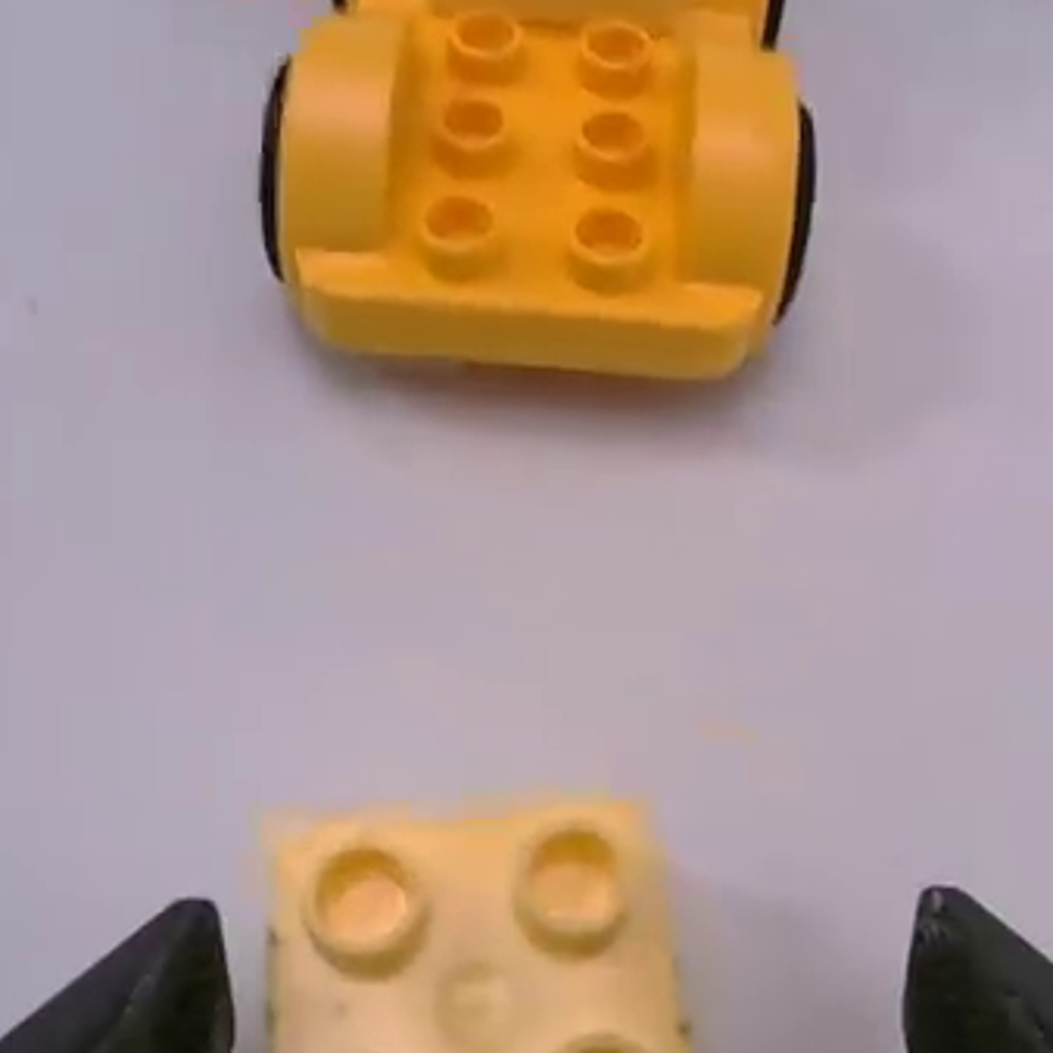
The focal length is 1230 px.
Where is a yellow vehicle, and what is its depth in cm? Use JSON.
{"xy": [543, 141], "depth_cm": 14.5}
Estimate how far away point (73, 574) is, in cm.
13.4
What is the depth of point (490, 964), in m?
0.095
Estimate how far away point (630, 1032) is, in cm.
9.3
